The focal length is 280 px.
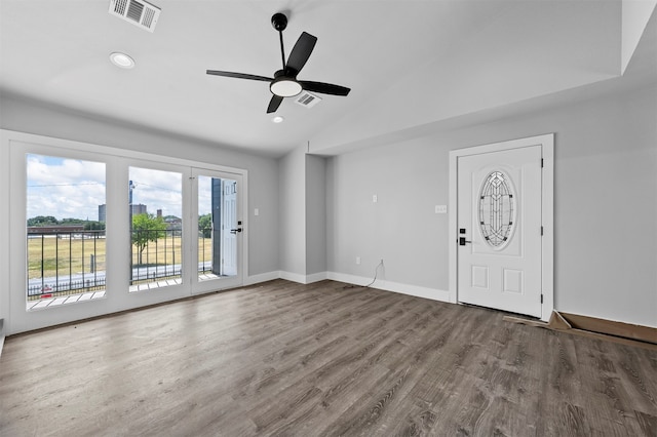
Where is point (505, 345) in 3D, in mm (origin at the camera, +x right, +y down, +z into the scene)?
(1709, 1223, 2684)

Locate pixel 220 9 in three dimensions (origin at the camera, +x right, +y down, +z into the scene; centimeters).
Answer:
(-97, -187, 249)

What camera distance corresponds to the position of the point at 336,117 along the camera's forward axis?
469 cm

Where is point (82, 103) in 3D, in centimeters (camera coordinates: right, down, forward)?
(-282, -133, 320)

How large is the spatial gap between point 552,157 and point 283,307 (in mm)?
3861

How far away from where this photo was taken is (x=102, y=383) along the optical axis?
6.87ft

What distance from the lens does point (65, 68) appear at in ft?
8.89

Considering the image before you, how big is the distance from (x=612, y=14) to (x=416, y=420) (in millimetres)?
3882

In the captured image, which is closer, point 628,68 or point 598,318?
point 628,68

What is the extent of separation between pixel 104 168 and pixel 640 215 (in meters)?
6.19

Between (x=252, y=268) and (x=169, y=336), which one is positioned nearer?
(x=169, y=336)

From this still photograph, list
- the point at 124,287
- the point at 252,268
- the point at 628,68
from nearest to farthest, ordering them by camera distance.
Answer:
the point at 628,68, the point at 124,287, the point at 252,268

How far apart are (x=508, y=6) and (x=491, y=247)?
2.82 meters

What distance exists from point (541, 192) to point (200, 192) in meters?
4.85

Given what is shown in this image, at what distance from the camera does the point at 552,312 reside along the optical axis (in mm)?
3211

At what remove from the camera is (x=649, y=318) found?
279 cm

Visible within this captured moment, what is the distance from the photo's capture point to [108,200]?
365 centimetres

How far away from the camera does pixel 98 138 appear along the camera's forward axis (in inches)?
141

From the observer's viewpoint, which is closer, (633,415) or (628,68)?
(633,415)

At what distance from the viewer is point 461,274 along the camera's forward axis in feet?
13.0

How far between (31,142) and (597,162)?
626 cm

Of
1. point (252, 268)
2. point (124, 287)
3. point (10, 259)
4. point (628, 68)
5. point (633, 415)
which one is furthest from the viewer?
point (252, 268)

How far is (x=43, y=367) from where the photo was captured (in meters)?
2.32
